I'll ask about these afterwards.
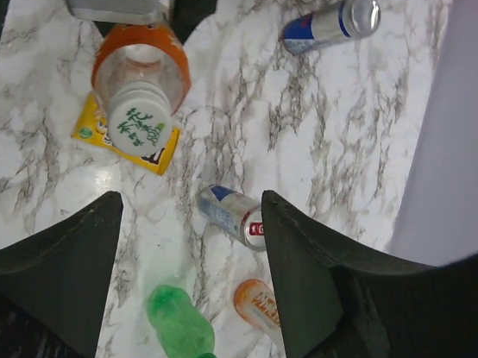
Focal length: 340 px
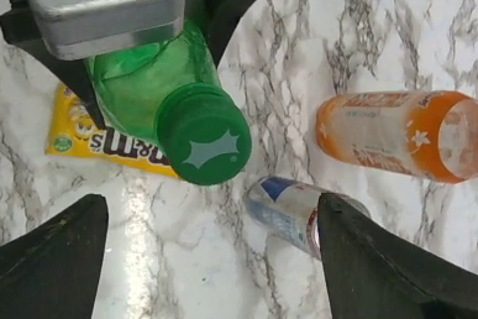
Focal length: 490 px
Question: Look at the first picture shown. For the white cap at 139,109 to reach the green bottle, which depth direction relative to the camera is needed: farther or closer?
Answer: Farther.

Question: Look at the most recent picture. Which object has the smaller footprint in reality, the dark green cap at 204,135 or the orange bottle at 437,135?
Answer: The dark green cap.

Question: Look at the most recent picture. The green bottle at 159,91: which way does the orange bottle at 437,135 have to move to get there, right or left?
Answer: Left.

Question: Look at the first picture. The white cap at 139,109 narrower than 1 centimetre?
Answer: No.

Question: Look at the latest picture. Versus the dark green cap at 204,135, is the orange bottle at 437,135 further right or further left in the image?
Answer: Right.

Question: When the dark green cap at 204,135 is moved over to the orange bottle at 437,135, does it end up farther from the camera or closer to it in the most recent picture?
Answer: Farther.

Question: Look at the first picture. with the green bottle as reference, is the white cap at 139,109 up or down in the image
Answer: Up.

